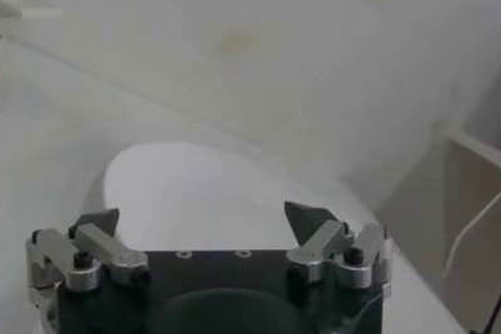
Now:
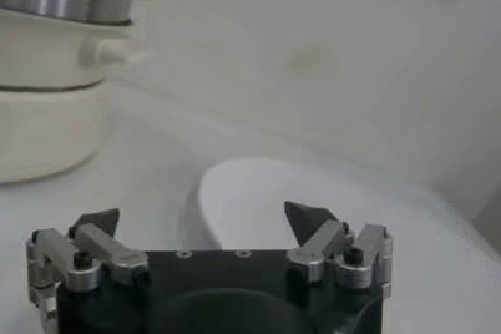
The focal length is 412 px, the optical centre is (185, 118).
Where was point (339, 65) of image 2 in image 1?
[267, 52]
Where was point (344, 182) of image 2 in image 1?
[263, 172]
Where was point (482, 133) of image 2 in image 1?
[392, 131]
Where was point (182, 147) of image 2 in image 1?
[95, 125]
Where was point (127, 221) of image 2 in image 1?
[17, 207]
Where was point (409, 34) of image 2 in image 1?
[335, 28]
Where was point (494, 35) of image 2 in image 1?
[410, 37]
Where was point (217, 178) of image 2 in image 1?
[129, 162]
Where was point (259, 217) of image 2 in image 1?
[172, 206]
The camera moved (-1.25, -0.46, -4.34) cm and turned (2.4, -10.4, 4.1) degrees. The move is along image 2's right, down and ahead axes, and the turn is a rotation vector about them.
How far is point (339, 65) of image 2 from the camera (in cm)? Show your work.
In image 1: (267, 52)
Lens distortion: small
With the camera's turn undone = (267, 52) rotated by (-2.4, 10.4, -4.1) degrees = (343, 58)
Parallax in y = 58 − 65 = -7 px, too small to triangulate
Depth by eye ≈ 69.1 cm
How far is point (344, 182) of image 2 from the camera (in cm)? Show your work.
In image 1: (263, 172)
Lens distortion: small
With the camera's turn undone = (263, 172) rotated by (-2.4, 10.4, -4.1) degrees = (350, 184)
Parallax in x = 350 − 344 = 6 px, too small to triangulate
Depth by eye ≈ 52.4 cm
